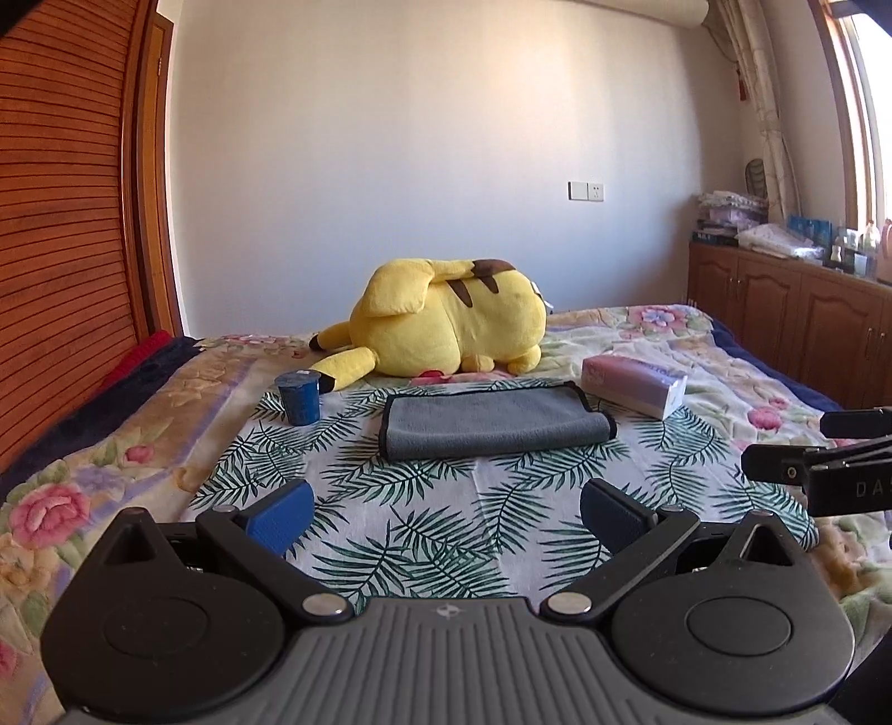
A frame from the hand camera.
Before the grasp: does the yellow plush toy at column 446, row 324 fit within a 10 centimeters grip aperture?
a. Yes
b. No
b
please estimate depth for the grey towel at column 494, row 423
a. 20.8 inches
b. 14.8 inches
a
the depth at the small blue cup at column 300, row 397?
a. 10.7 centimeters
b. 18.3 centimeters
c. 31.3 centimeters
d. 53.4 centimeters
d
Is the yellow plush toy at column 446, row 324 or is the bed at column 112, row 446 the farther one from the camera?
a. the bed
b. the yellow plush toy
b
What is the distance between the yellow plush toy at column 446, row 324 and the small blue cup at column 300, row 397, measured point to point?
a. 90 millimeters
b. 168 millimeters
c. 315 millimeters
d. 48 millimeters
c
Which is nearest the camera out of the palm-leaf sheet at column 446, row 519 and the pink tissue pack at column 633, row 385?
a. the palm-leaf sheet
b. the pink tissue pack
a
